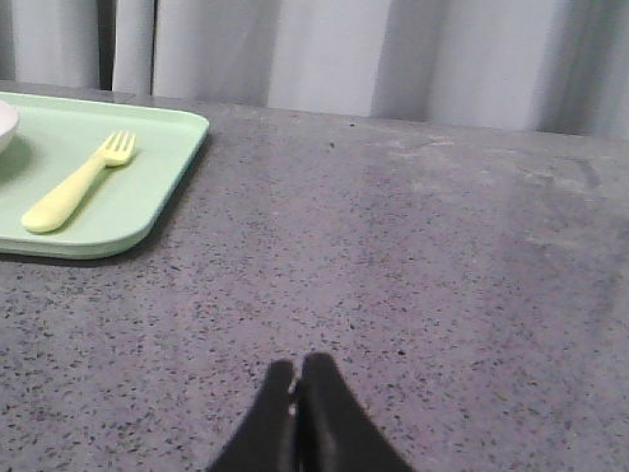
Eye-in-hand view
Input: What distance is the surface at (513, 36) from the camera at?
A: 99.5 cm B: 61.0 cm
Output: B
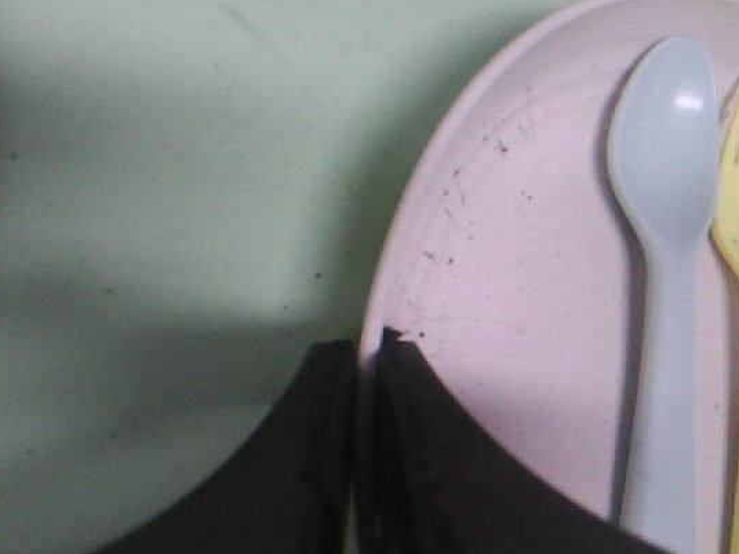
Input: What distance is the surface at (159, 40) from the camera at?
A: 7.8 cm B: 13.0 cm C: 21.8 cm
Output: B
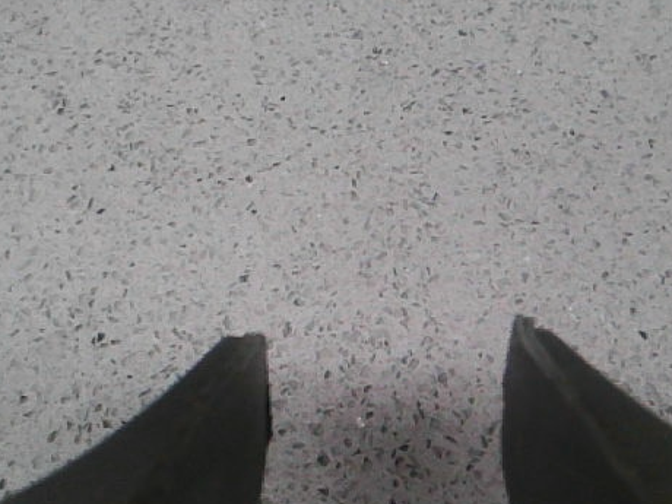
Input: What distance is the surface at (10, 292) from the camera at?
A: 83.5 cm B: 41.2 cm C: 20.4 cm
Output: C
